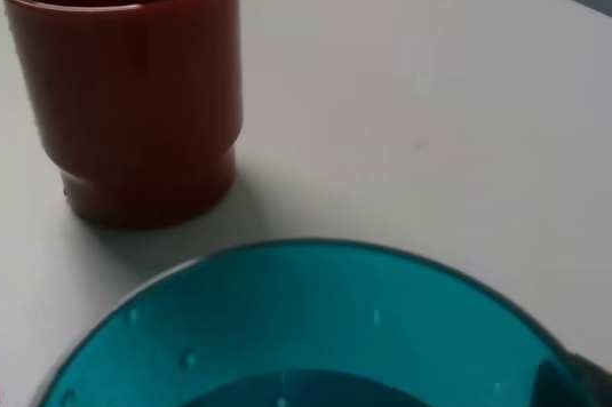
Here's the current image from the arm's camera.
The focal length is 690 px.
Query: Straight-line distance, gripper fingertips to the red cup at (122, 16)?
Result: 125 mm
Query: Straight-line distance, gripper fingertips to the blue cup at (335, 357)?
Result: 15 mm
